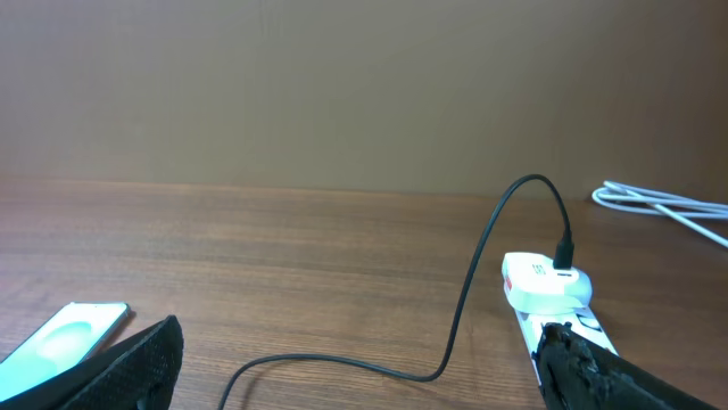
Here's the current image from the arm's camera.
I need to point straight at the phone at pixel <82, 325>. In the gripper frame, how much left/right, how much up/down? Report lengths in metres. To line the gripper up with the phone at pixel <82, 325> in its own frame, it should move 0.263 m to the left and 0.175 m down.
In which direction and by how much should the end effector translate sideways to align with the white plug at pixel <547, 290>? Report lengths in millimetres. Roughly 164 mm to the right for the white plug at pixel <547, 290>.
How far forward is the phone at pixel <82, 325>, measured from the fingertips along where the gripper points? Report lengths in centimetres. Looks like 19.2 cm.
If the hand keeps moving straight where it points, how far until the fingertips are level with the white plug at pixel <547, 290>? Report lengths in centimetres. About 19.3 cm.
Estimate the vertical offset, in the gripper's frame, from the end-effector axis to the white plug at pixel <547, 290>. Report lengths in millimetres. For the arm to point straight at the white plug at pixel <547, 290>, its up/down shift in the gripper's frame is 133 mm down.
